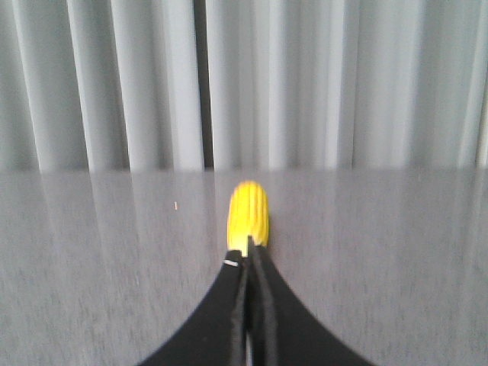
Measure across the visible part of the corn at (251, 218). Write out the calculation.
Physical size ≈ 4.8 cm
Endpoints: (227, 218), (269, 218)
Size in the image = 269 - 227 = 42 px
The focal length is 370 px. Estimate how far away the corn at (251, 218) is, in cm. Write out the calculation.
Depth = focal length × physical size / size in the image = 370 × 4.8 / 42 = 42.3 cm
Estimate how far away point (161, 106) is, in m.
0.767
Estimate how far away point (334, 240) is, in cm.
44.4
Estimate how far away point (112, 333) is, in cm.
30.0
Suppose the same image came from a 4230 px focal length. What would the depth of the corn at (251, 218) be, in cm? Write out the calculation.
Depth = focal length × physical size / size in the image = 4230 × 4.8 / 42 = 483.4 cm
